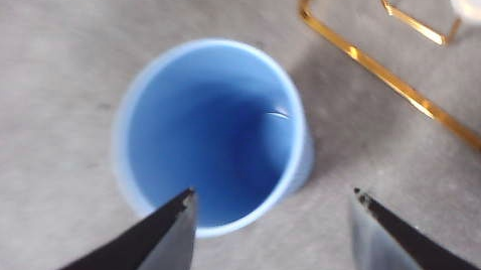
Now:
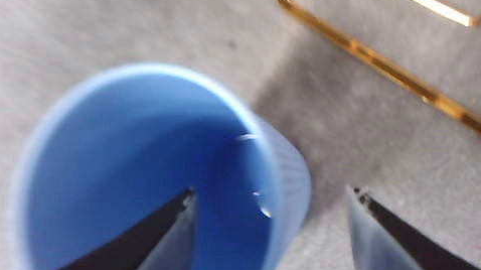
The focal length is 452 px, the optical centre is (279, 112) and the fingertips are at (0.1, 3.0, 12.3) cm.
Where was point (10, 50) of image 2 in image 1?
[80, 34]
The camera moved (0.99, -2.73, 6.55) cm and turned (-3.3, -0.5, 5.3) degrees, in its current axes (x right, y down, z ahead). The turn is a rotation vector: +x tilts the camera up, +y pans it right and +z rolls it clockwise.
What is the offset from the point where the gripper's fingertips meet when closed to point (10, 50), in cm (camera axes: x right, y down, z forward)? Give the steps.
Match in image 1: (80, 34)
Lens distortion: small
Corrected for the turn = (80, 34) rotated by (3.3, 0.5, -5.3) degrees = (75, 26)
Disparity in x = 75 - 10 = 65 px
Pixels from centre = 75 - 279 = -204 px
Depth = (focal length * move right - pixels from centre * move ahead) / disparity = (452 * 0.99 - (-204) * 6.55) / 65 = (447.48 - (-1336.2)) / 65 = 1783.68 / 65 = 27.4 cm
Right of the camera ~ -16.1 cm
Down from the camera ~ -3.7 cm
From the fingertips = (right, down, depth) - fingertips = (-16.1, -3.7, 27.4) - (0.1, 3.0, 12.3) = (-16.2, -6.7, 15.1) cm
Would closing now pinch that exact spot? no
